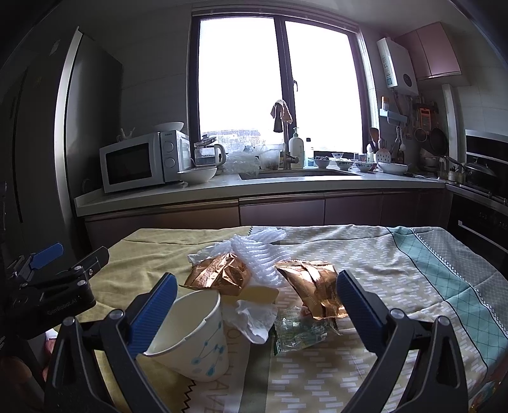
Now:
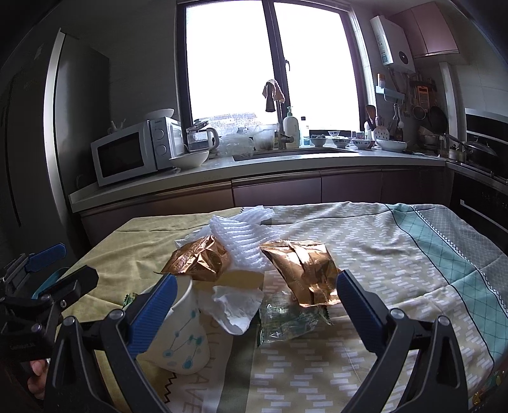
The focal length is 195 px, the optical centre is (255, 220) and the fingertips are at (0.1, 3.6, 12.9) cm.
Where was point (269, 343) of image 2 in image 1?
[284, 352]
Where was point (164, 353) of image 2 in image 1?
[193, 361]
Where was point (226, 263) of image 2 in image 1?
[246, 279]
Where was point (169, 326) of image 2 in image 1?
[200, 336]
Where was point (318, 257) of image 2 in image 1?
[328, 276]
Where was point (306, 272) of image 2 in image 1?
[318, 289]
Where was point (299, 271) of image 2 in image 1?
[312, 288]
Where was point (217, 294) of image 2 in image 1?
[240, 307]
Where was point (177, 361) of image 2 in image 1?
[202, 368]
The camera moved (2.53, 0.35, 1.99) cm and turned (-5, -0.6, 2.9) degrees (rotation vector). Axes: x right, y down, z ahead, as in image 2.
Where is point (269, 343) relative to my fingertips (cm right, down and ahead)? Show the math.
Same point in image 1: (284, 352)
Lens distortion: too large to triangulate
Depth by eye ≈ 16.5 cm
Right of the camera ≈ 1.3 cm
Down from the camera ≈ 12.1 cm
From the fingertips = (right, down, depth) - fingertips = (1.3, 12.1, 16.5) - (0.1, 3.6, 12.9) = (1.2, 8.5, 3.6) cm
Between the fingers? no
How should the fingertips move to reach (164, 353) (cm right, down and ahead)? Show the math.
Same point in image 1: (193, 361)
Lens distortion: too large to triangulate
Depth by eye ≈ 10.9 cm
Right of the camera ≈ -6.9 cm
Down from the camera ≈ 10.0 cm
From the fingertips = (right, down, depth) - fingertips = (-6.9, 10.0, 10.9) - (0.1, 3.6, 12.9) = (-7.0, 6.4, -2.0) cm
Between the fingers? no
